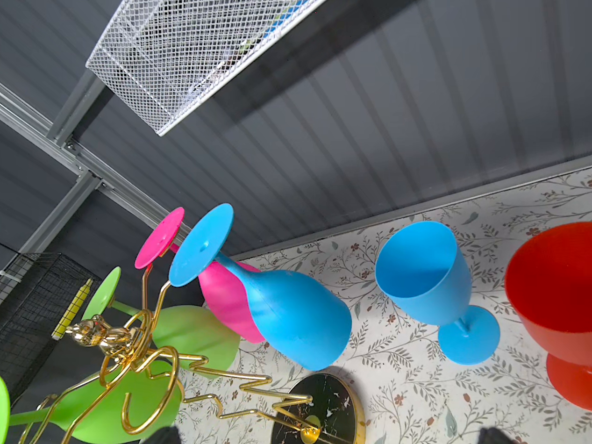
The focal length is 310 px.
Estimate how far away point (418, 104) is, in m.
0.453
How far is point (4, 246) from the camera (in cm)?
62.5
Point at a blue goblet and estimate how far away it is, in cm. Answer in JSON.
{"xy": [424, 279], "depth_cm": 36.1}
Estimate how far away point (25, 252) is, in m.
0.645
